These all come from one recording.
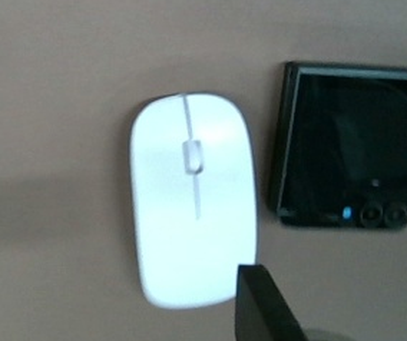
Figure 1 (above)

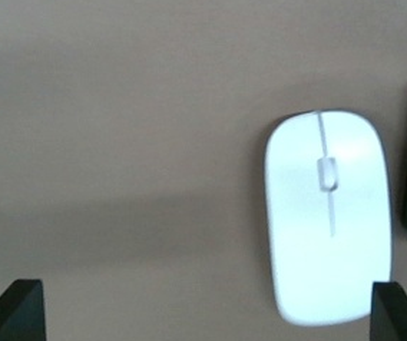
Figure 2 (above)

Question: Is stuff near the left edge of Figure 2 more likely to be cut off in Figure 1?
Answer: Yes

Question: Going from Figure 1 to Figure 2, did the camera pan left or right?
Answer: Left

